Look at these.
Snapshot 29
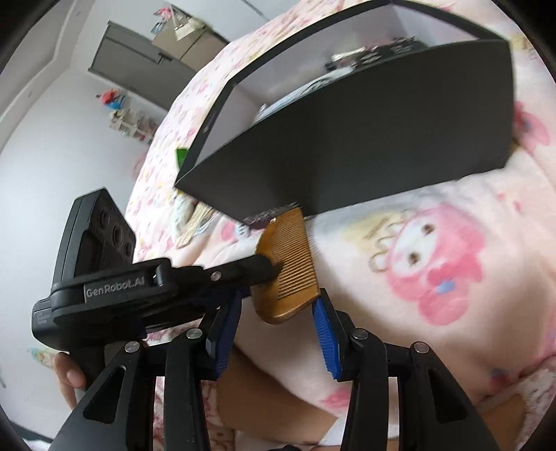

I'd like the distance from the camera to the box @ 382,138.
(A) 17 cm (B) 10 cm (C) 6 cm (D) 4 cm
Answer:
B
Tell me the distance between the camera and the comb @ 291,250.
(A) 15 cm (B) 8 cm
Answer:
A
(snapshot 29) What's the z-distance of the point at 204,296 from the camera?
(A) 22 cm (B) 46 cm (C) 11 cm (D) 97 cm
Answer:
C
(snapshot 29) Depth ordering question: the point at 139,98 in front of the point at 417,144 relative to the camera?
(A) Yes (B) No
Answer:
B
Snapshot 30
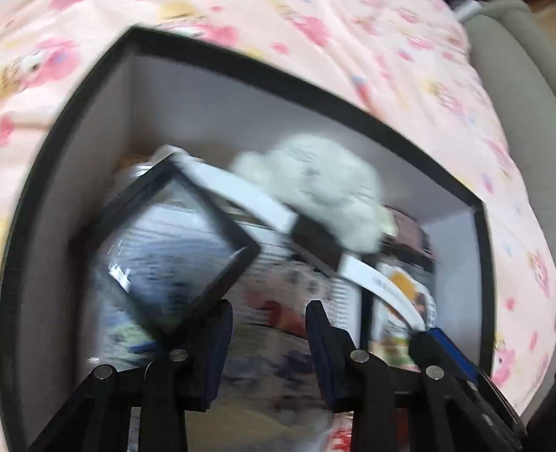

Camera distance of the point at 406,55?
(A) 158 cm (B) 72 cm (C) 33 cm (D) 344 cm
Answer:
C
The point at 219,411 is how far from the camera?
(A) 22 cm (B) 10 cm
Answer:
B
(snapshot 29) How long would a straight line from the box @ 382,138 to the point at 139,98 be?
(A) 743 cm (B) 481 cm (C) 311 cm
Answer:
C
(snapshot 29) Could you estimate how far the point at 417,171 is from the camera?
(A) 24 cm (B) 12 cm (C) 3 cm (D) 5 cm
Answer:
B
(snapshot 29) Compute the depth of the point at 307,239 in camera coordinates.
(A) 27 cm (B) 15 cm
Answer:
B
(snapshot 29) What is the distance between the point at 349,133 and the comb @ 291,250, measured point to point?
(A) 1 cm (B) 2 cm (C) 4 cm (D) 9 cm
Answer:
D
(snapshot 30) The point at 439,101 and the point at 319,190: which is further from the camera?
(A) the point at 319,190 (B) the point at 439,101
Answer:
B
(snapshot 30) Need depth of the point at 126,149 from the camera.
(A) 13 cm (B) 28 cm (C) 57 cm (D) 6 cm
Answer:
A
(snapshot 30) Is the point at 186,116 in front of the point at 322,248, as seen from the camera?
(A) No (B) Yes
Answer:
B
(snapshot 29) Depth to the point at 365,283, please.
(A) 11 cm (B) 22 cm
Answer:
A
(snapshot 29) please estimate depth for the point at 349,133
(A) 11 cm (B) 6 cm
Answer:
A
